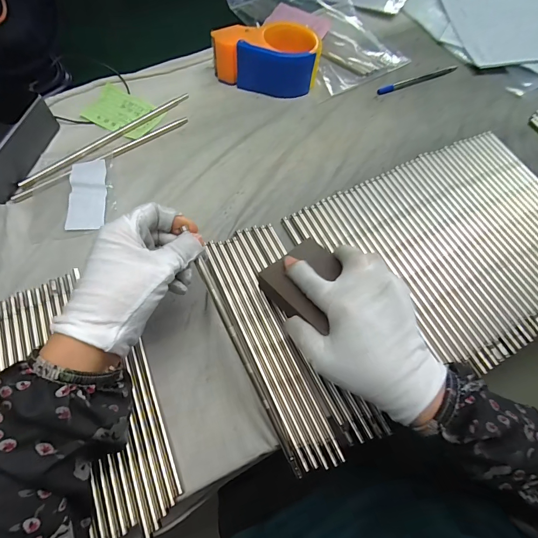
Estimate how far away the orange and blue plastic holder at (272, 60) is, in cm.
45.0
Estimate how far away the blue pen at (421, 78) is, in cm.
48.6
